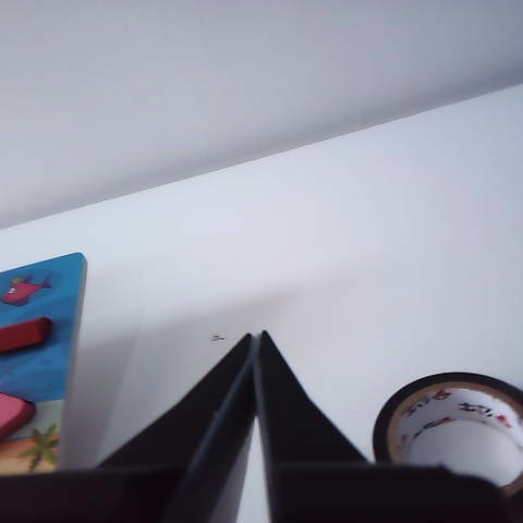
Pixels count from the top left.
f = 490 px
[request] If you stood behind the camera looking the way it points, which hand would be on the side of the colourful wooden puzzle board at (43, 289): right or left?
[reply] Left
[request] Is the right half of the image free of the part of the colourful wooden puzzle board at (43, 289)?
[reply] Yes
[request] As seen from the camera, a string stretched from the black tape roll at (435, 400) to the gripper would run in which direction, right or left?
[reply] Left
